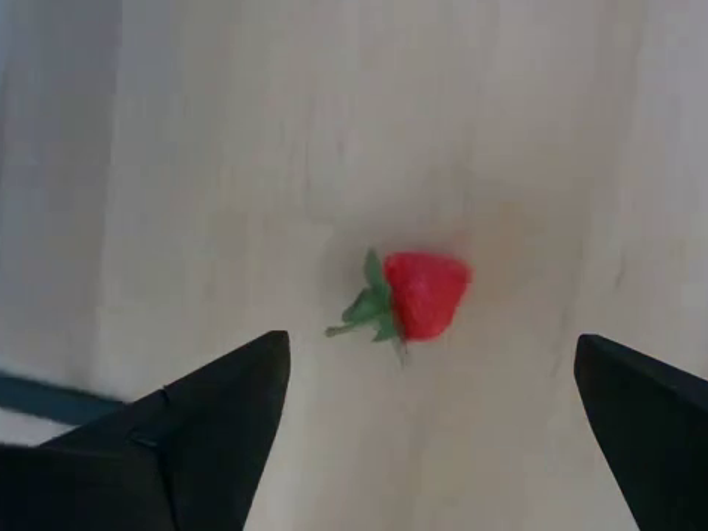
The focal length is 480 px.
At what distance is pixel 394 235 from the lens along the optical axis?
17.9 cm

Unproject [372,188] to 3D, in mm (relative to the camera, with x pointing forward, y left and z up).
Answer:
(178, -7, 29)

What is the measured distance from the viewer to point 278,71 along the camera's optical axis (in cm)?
17.9

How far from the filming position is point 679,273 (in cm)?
16.1

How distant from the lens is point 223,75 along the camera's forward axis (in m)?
0.183

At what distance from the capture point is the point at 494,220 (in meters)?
0.171

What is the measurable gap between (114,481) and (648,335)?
175 millimetres

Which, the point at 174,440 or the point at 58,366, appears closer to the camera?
the point at 174,440

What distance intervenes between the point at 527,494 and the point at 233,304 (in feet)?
0.454

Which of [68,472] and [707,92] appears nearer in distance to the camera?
[68,472]

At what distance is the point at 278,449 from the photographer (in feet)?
0.652

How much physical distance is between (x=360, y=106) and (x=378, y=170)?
0.078ft

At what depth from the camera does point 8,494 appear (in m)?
0.040

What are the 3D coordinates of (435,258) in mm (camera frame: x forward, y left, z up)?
(173, -30, 2)

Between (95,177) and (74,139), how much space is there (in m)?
0.017

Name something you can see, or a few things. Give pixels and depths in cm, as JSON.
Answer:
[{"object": "red strawberry", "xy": [419, 297], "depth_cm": 16.4}]

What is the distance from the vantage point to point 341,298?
0.186 meters

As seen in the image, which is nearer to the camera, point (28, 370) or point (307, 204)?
point (307, 204)
